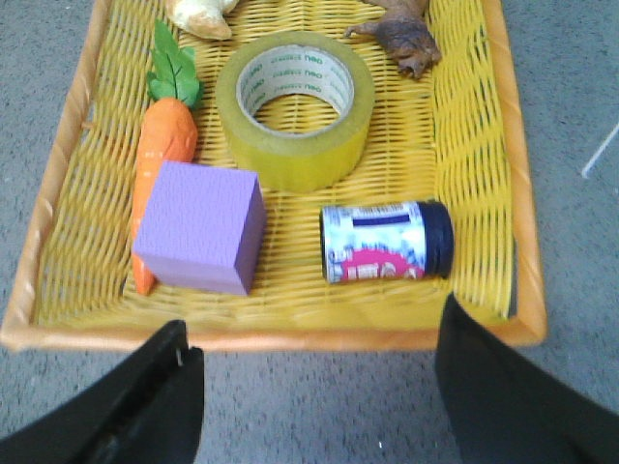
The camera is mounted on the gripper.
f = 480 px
* **closer to viewer the surface at 366,235 vs the surface at 110,380:** the surface at 110,380
* **camera depth of the surface at 496,104:** 31.1 centimetres
* **nearest to cam (the surface at 80,327|the surface at 267,43):** the surface at 80,327
* **the surface at 442,153 depth value:** 35.3 centimetres
* **lens-to-surface at 327,291 distance:** 31.3 centimetres
* **real distance the surface at 442,153 to the surface at 366,235:** 11.2 centimetres
